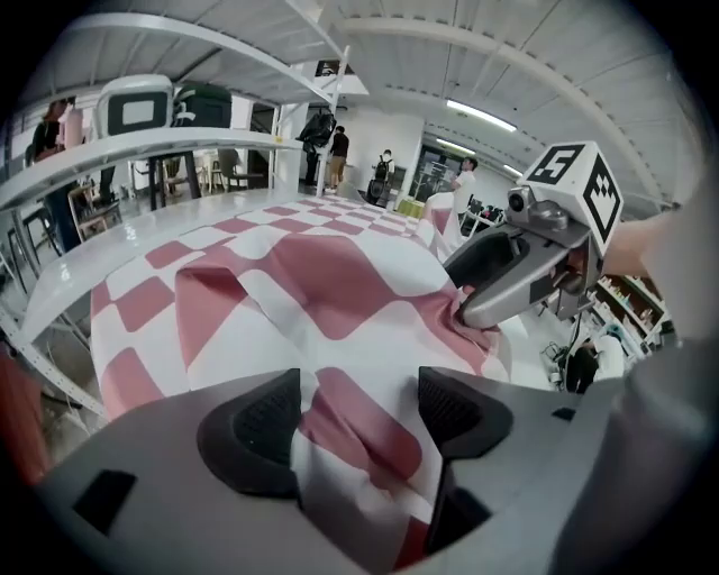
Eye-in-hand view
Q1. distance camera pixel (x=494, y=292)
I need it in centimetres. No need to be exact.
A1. 11 cm, roughly.

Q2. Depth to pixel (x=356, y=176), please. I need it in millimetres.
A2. It's about 4348 mm away.

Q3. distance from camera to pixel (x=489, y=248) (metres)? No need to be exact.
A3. 0.16 m from the camera.

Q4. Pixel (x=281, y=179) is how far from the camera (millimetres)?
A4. I'd estimate 1503 mm.

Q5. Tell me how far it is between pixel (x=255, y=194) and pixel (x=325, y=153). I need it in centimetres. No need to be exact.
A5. They're about 68 cm apart.

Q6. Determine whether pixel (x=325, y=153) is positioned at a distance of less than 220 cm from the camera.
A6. yes

